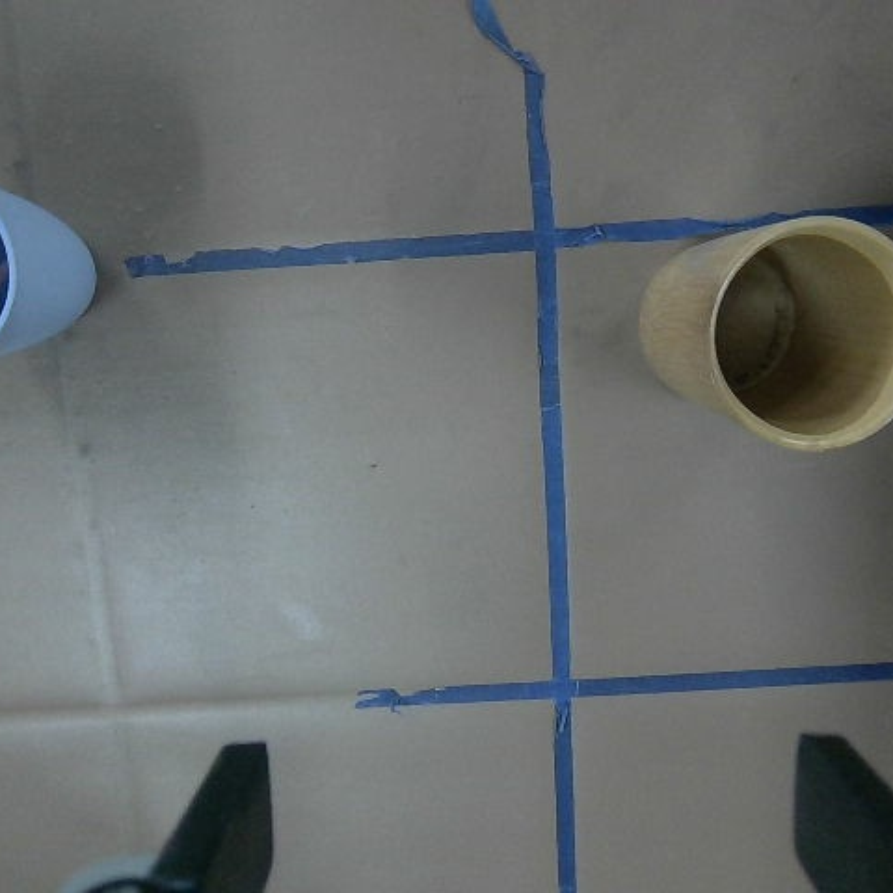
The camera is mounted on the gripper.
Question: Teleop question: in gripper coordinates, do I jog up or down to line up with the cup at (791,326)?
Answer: It's up.

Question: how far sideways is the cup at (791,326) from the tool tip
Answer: Maybe 14.7 centimetres to the right.

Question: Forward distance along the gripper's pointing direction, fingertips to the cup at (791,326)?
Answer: The cup at (791,326) is 26.7 centimetres ahead.

